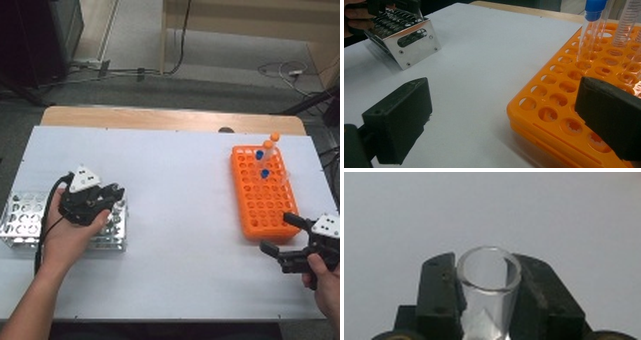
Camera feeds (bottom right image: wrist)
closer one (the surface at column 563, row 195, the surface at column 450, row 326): the surface at column 450, row 326
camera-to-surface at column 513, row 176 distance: 0.312 meters
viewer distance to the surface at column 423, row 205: 0.272 meters
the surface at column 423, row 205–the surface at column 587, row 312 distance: 0.134 meters
